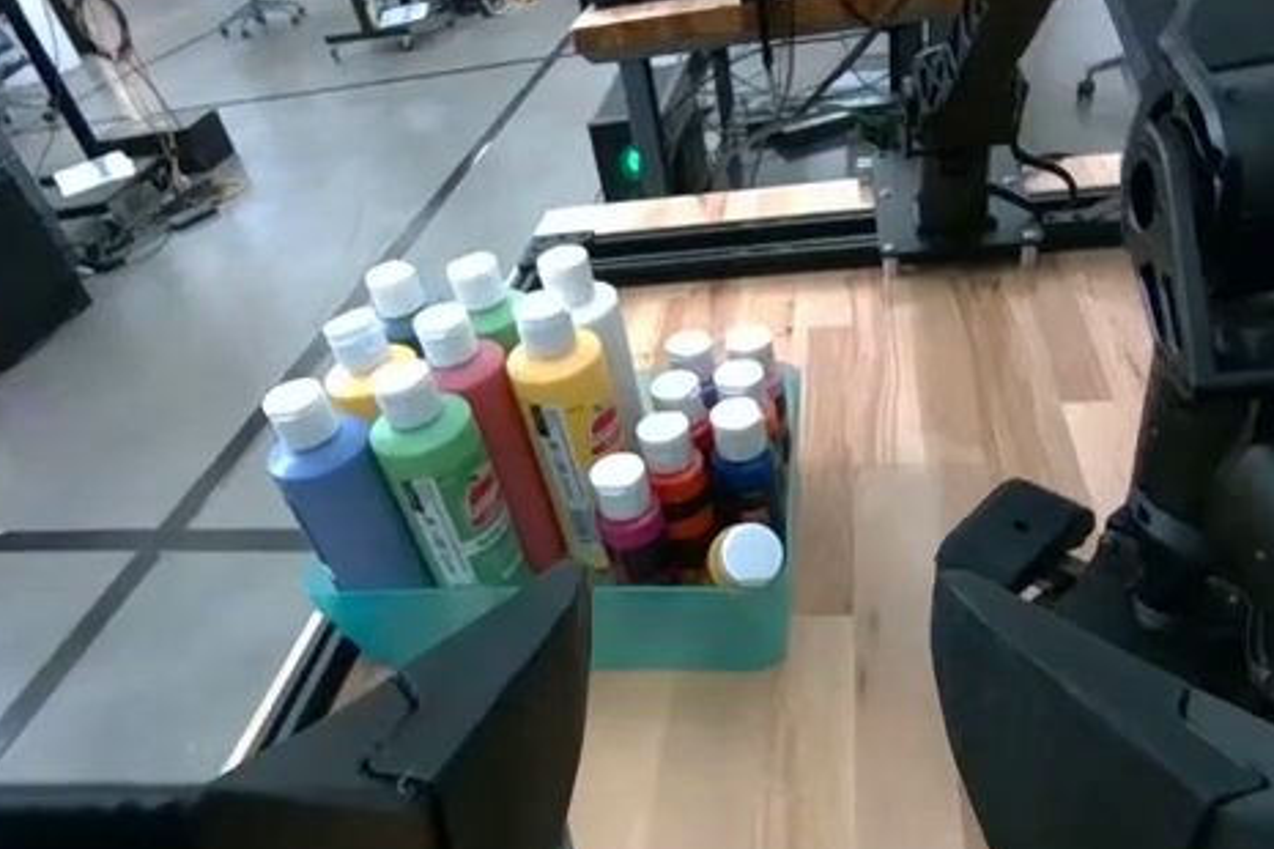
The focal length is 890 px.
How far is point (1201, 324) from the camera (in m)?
0.214
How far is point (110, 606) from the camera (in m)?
1.841
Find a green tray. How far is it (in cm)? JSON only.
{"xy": [672, 628], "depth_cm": 42.9}
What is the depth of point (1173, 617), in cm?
27.4
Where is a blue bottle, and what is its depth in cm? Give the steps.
Position in the image: (327, 475)
Edge pixels: (289, 381), (376, 588)
Apparent size = √((376 - 289)² + (588 - 381)²) = 225 px
True size ≈ 11.0 cm
Depth = focal length · true size / apparent size = 890 · 11.0 / 225 = 43.5 cm
